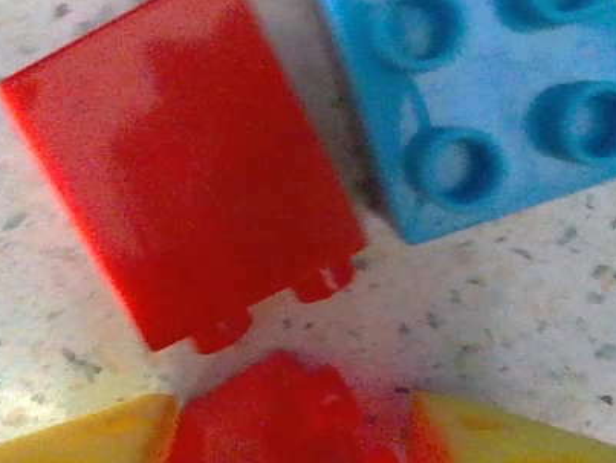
Q1. Depth ordering question: pixel (x=34, y=364) in front of pixel (x=370, y=38) relative to the camera? Yes or no?
A1. No.

Q2. distance from camera to pixel (x=486, y=174)?
A2. 0.068 m.

Q3. Find the distance between pixel (x=11, y=12) and the camera.
A3. 0.080 m.

Q4. Find the real distance, not the image one, between pixel (x=0, y=243) and pixel (x=11, y=12).
A4. 0.033 m.

Q5. Compute the depth of pixel (x=233, y=202) in camera coordinates.
A5. 0.073 m.

Q6. Estimate depth: pixel (x=0, y=243).
A6. 0.087 m.

Q7. Given 0.09 m, is pixel (x=161, y=95) nearer the camera than that? Yes or no?
A7. Yes.

Q8. how far between pixel (x=233, y=202) and pixel (x=370, y=38)
A8. 0.025 m.

